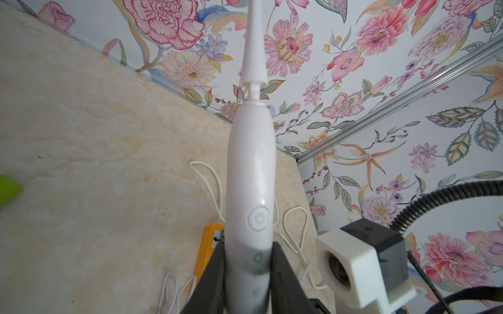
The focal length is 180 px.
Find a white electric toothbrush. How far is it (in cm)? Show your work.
Position in the image: (249, 234)
Opposite edges: (227, 156), (275, 157)
Span in the image = sqrt((275 - 227)**2 + (157 - 156)**2) = 48 px
Real span ~ 1.9 cm
Distance from the camera = focal length * real span / span in the image = 180 * 1.9 / 48 = 7.1 cm
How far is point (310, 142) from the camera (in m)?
0.857
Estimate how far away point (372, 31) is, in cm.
47.5
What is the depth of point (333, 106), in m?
0.683
